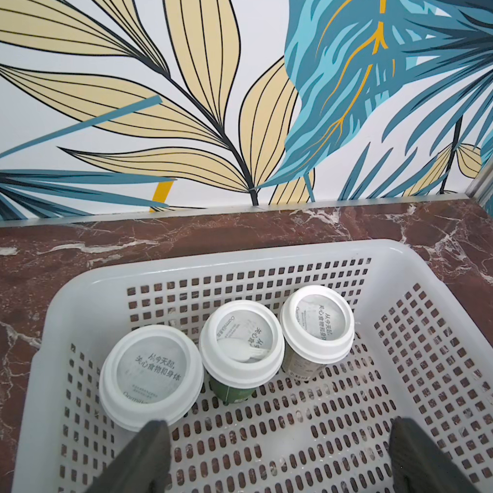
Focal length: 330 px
The horizontal and vertical correction to target the pale grey-white perforated plastic basket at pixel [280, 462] is 0.2 cm right and 20.4 cm down.
Straight-line range from the fingertips to the yogurt cup at pixel [316, 315]: 22.4 cm.
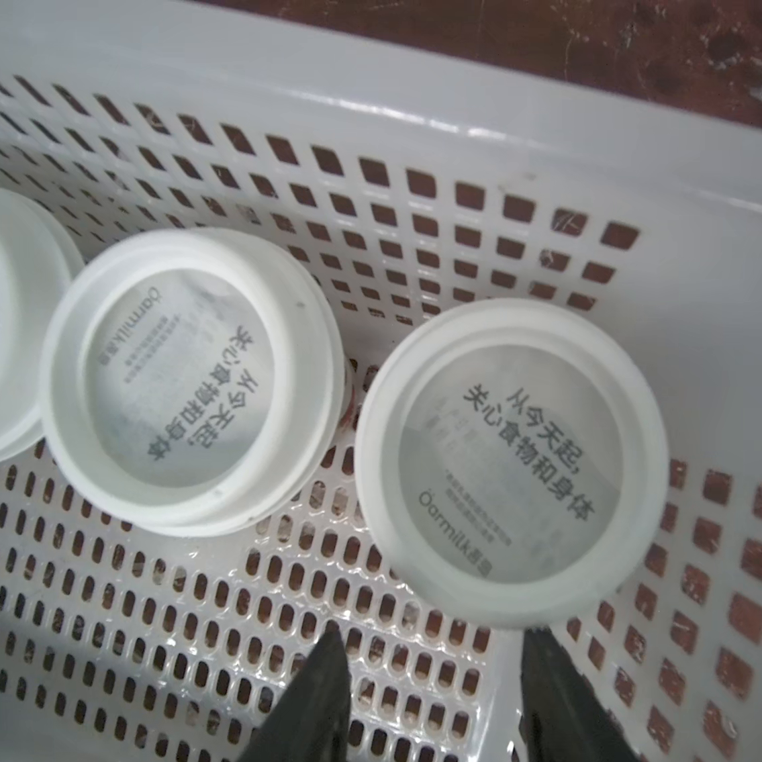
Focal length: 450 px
The horizontal and vertical correction to target the yogurt cup at pixel [511, 451] is 1.8 cm right and 3.0 cm up.
Straight-line range from the fingertips to the pale perforated plastic basket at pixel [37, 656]: 20.2 cm.
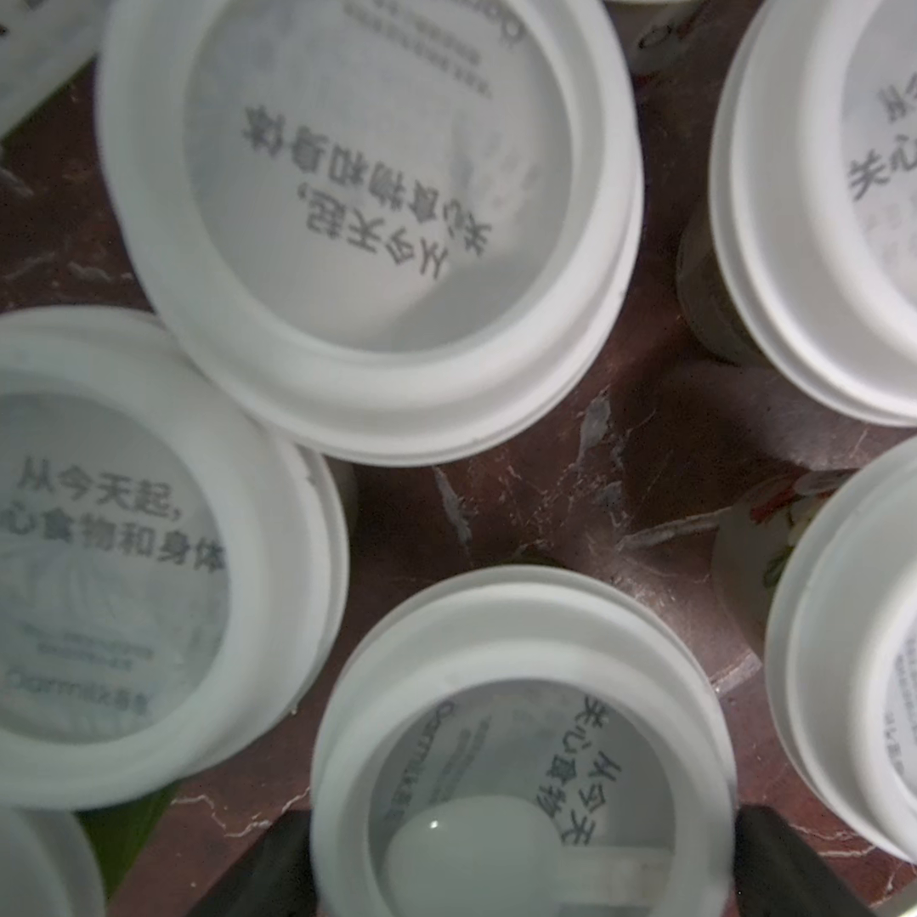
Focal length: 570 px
The horizontal and vertical correction to target the yogurt cup at pixel [70, 550] is 7.1 cm left and 4.2 cm up.
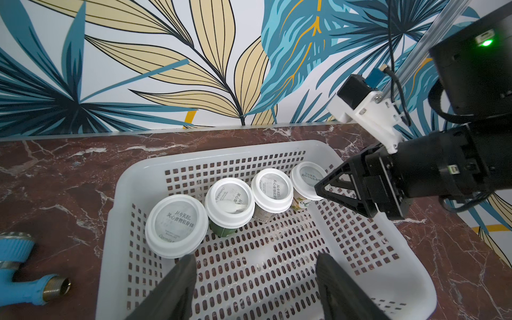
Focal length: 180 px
The horizontal and vertical correction to target the pale grey-white perforated plastic basket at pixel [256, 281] is 0.2 cm right and 18.8 cm down.
